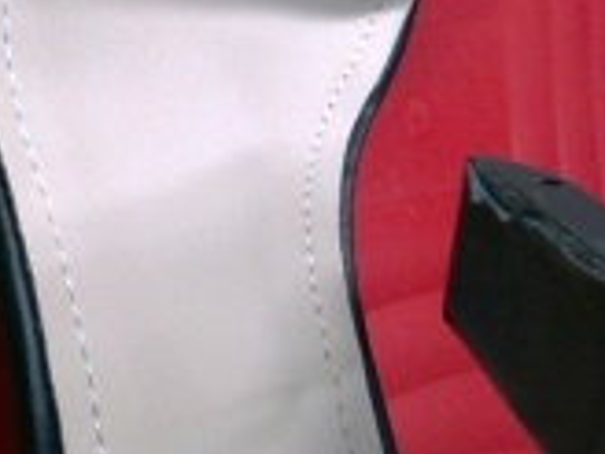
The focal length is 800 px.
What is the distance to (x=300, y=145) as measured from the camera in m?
0.114

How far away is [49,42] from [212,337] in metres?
0.040

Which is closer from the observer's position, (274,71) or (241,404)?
(241,404)

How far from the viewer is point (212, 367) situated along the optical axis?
0.091m

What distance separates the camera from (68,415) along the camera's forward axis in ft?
0.252

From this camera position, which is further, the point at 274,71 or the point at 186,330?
the point at 274,71

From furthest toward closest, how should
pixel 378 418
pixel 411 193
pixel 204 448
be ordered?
pixel 411 193 → pixel 378 418 → pixel 204 448

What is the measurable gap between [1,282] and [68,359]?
0.44 inches

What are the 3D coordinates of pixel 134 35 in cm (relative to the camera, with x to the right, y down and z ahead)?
(-2.2, -2.5, 10.0)

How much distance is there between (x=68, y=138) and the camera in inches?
3.50

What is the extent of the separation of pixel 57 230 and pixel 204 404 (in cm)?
2.5

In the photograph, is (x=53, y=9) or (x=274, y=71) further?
(x=274, y=71)

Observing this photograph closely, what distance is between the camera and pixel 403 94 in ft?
0.526

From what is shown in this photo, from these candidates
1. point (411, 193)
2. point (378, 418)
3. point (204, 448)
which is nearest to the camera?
point (204, 448)

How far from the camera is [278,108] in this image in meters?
0.114

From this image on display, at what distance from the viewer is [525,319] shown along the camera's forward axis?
93 millimetres

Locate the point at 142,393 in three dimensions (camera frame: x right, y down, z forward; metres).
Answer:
(-0.017, 0.018, 0.083)

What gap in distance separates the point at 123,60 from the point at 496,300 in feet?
0.174

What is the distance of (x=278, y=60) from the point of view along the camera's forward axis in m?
0.117

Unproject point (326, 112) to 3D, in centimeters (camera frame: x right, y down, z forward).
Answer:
(0.3, -1.7, 12.1)

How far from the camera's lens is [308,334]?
0.336ft

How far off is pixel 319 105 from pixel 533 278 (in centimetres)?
4.3
